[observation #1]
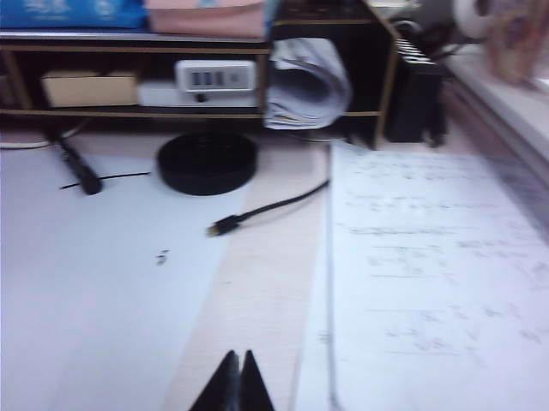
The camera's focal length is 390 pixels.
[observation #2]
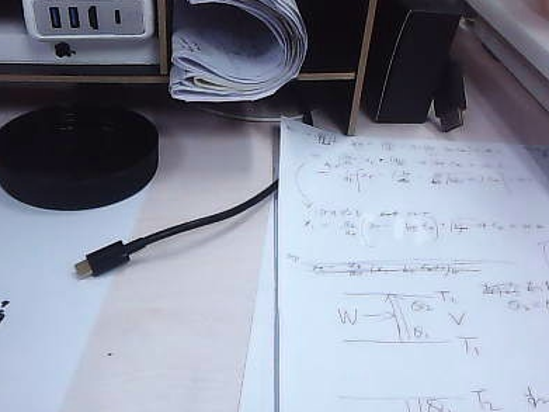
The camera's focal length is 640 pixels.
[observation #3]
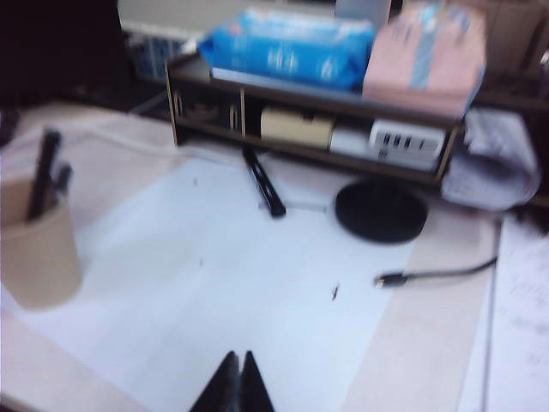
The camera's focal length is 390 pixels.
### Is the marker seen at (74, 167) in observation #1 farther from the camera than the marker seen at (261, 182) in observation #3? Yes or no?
no

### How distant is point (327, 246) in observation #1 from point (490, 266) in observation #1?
0.120 m

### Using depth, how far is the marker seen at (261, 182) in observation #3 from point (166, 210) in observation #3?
0.118 m

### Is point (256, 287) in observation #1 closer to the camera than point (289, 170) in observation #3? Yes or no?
yes

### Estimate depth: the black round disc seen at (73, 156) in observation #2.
0.384 m

